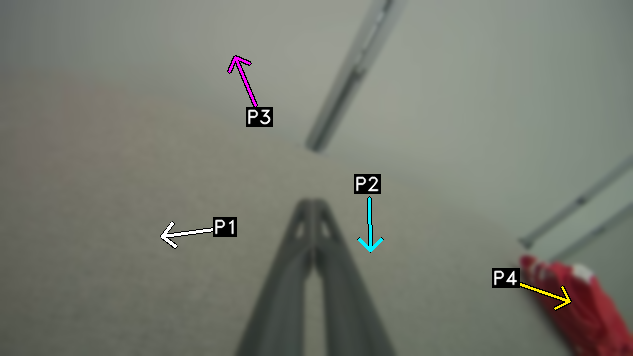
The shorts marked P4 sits 33.3 cm from the camera.
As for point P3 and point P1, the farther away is point P3.
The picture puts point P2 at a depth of 29.5 cm.
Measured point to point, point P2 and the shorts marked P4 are 32.2 cm apart.
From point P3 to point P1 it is 56.0 cm.
